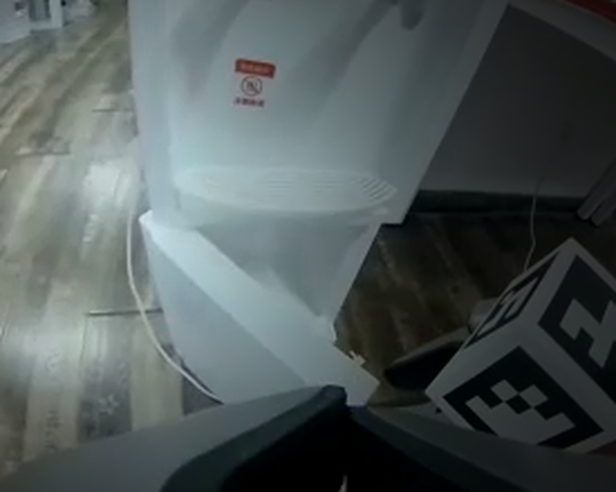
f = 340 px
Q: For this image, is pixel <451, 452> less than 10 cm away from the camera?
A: Yes.
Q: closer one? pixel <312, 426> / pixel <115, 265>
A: Pixel <312, 426>.
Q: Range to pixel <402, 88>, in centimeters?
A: 31.1 cm.
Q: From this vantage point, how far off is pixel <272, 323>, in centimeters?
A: 30.9 cm.
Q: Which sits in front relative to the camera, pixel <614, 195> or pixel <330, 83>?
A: Pixel <330, 83>.
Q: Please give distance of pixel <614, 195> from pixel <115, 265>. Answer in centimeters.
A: 201.0 cm.
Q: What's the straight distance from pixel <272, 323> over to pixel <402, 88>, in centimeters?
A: 26.3 cm.
